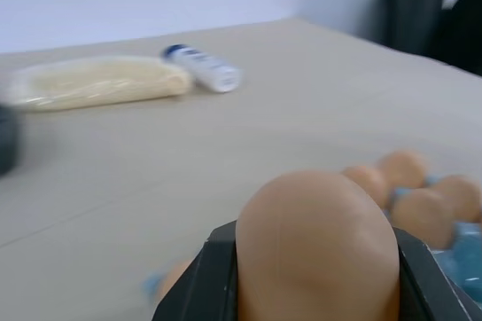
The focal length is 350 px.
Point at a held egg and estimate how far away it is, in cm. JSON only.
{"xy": [317, 280], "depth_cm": 6.6}
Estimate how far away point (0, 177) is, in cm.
28.1
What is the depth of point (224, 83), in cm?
44.0
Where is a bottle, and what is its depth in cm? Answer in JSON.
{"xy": [203, 69], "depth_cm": 43.4}
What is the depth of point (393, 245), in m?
0.073
